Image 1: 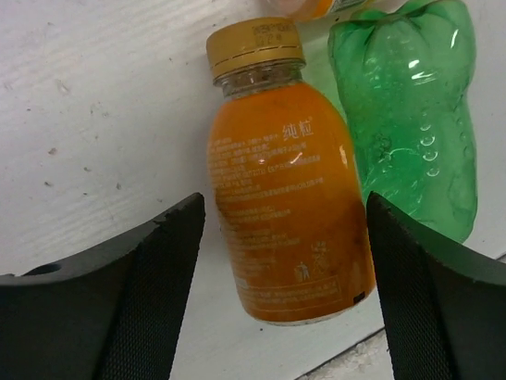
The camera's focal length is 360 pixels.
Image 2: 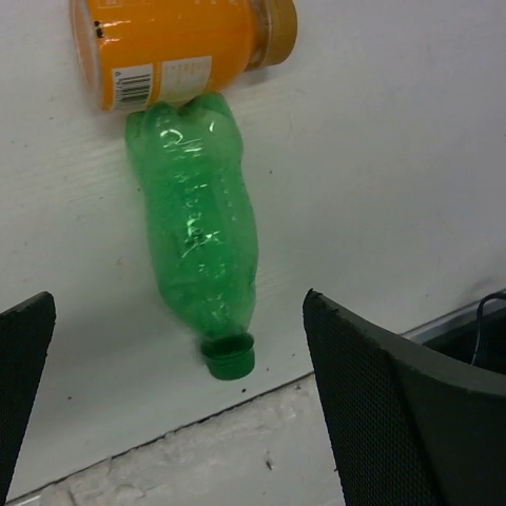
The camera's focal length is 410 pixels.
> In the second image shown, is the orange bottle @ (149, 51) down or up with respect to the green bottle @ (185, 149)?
up
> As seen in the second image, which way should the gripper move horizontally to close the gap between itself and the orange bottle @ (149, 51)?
left
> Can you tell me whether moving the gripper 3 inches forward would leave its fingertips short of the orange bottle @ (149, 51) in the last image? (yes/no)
Yes.
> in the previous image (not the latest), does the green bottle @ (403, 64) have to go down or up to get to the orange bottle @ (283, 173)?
down
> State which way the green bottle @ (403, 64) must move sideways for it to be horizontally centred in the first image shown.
left
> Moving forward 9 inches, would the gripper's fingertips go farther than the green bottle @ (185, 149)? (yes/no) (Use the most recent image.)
Yes.
